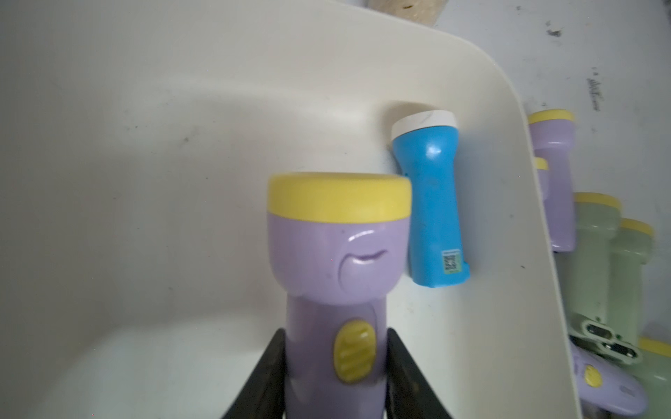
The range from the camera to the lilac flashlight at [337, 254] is 61 millimetres.
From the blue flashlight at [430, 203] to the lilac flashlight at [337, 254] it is 125 millimetres.
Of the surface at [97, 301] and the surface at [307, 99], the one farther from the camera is the surface at [307, 99].
